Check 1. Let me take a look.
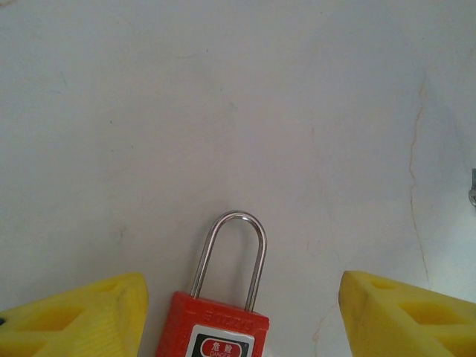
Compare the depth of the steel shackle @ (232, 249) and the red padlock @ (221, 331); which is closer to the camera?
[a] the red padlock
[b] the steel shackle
a

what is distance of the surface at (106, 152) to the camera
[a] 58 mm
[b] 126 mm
b

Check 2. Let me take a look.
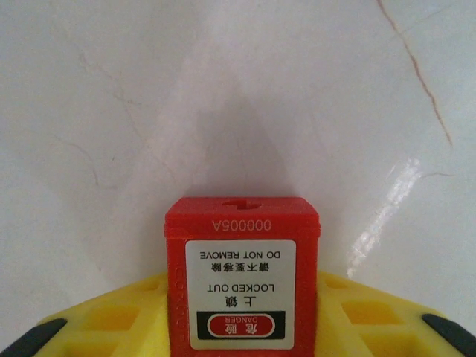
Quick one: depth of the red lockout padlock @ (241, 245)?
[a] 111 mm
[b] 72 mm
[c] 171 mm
b

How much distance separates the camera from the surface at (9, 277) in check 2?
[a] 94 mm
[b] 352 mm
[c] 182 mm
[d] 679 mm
a

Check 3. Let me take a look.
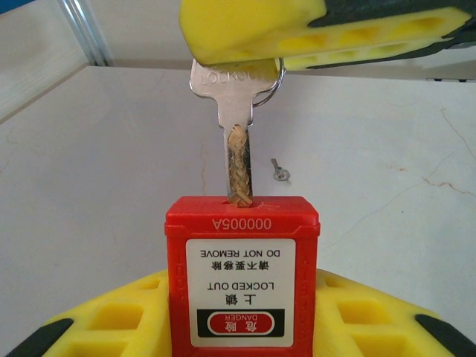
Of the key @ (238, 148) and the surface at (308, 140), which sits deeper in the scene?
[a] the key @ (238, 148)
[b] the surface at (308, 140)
b

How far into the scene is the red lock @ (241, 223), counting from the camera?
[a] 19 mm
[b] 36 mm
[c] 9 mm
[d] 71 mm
d

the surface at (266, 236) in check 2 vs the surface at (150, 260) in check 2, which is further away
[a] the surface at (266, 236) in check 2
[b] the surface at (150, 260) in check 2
b

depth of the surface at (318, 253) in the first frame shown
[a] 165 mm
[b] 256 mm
a

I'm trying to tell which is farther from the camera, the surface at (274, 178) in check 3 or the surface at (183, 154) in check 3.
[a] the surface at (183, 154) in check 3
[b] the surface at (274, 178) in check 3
a

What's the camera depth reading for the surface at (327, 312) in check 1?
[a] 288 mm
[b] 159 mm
b

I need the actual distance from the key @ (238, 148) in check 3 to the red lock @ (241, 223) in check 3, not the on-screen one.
21 mm

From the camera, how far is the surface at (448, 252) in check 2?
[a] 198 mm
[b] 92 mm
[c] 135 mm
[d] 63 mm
b

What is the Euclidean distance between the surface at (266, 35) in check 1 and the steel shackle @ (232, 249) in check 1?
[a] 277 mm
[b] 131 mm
b

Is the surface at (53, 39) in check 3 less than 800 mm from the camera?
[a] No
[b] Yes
b

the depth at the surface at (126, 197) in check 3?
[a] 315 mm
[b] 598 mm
a

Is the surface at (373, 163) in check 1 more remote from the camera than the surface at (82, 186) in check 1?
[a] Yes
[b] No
a

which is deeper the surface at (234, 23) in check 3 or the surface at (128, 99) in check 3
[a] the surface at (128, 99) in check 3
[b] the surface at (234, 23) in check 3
a

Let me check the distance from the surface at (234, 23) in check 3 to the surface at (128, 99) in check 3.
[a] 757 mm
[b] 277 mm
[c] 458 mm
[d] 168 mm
c

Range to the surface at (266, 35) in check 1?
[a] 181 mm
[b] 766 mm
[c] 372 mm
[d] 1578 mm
a

